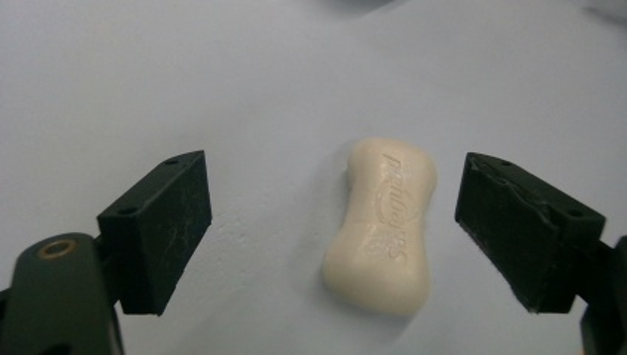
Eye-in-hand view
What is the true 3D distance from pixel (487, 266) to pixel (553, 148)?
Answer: ~4.6 inches
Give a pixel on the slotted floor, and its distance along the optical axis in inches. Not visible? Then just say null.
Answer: null
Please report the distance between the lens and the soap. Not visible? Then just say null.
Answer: ~5.9 inches
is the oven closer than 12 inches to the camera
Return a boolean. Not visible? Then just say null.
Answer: null
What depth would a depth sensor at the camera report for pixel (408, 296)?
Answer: ~5.5 inches
